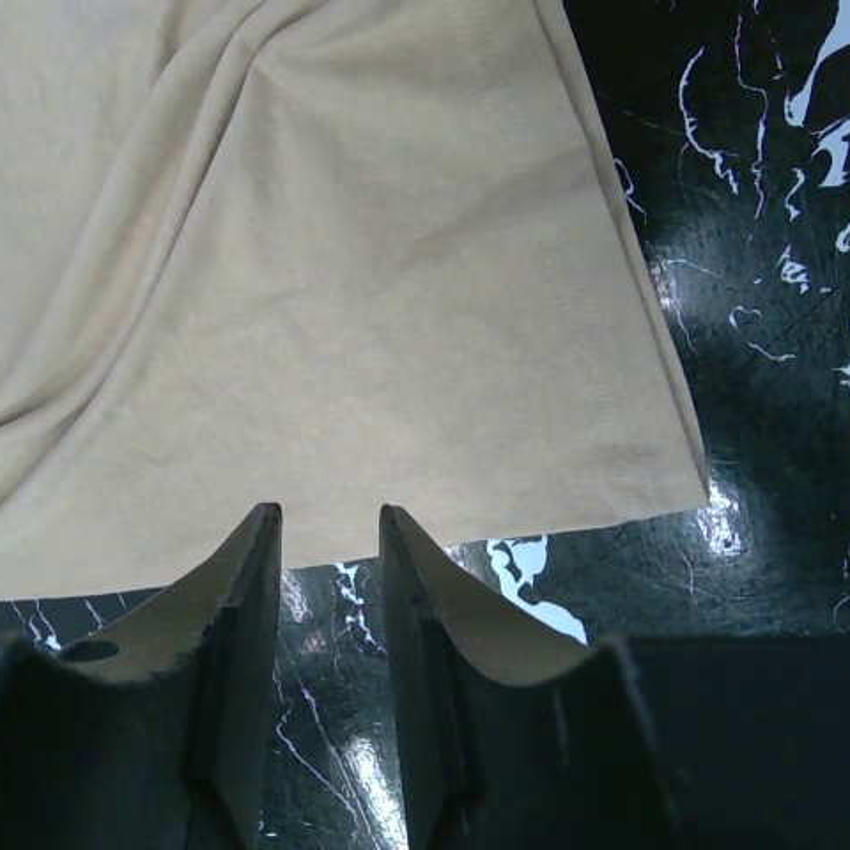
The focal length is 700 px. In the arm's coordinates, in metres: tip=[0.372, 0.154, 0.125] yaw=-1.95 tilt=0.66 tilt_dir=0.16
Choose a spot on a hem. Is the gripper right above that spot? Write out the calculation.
Hem: at (507, 514)
Where the gripper would land: (450, 395)
Error right in the picture ≈ 0.023 m
Error up in the picture ≈ -0.044 m
Picture right, in the arm's axes = (cos(yaw), sin(yaw)) = (cos(-1.95), sin(-1.95)) = (-0.370, -0.929)
Picture up, in the arm's axes = (-sin(yaw), cos(yaw)) = (0.929, -0.370)
Move = error right × picture right + error up × picture up = 0.023 × (-0.370, -0.929) + (-0.044) × (0.929, -0.370) = (-0.049, -0.005) m
Goal = tip + move = (0.372, 0.154) + (-0.049, -0.005) = (0.323, 0.149) m
Length of the move = √((-0.049)² + (-0.005)²) = 0.049 m
Lined up (within 0.02 m)? 0.049 ≥ 0.02, so no
